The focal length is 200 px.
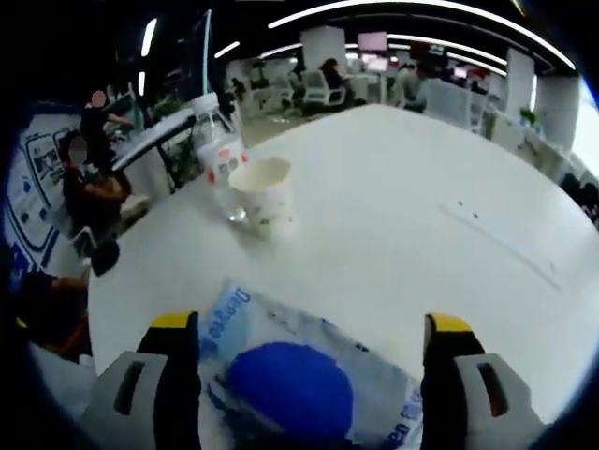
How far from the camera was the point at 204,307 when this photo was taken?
0.606ft

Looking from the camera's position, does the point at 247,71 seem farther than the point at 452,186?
Yes

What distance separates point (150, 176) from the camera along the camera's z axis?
1.148 meters

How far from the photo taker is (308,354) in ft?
0.443

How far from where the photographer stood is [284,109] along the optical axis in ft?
11.127

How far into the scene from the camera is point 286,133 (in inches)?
20.36

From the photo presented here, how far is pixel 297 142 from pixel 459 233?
39.9 centimetres

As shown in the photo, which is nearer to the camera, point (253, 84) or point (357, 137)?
point (357, 137)

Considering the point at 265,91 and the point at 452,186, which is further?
the point at 265,91

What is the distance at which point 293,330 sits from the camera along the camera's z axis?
0.153 meters

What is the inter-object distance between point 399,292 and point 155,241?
14.52 inches

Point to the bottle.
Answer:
(215,150)

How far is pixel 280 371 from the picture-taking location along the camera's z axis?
0.126 metres

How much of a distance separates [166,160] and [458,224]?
160.6 centimetres

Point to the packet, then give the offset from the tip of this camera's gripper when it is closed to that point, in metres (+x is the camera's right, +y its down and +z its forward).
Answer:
[374, 375], offset (0.039, 0.058, -0.012)

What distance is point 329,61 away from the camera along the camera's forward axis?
2.093m

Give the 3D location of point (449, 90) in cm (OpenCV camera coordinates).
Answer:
(125.5, -123.0, 110.8)

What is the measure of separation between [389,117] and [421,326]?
2.205 feet

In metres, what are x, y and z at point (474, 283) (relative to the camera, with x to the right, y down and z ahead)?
(0.190, 0.063, 0.162)
